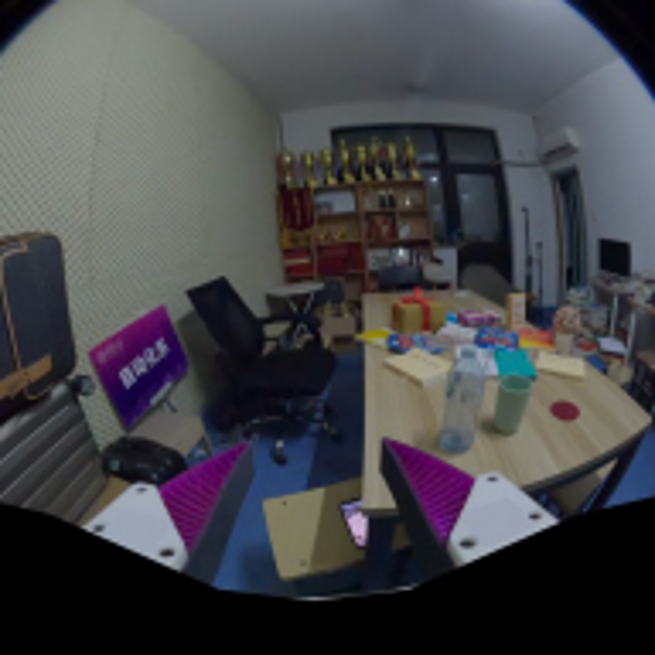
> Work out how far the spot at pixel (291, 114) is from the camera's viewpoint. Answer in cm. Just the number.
335.1
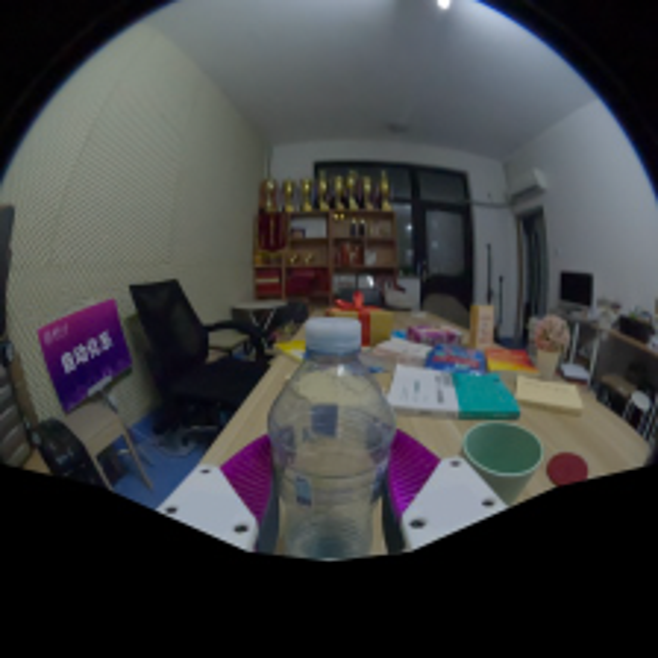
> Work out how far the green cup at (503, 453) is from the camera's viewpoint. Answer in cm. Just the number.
18.5
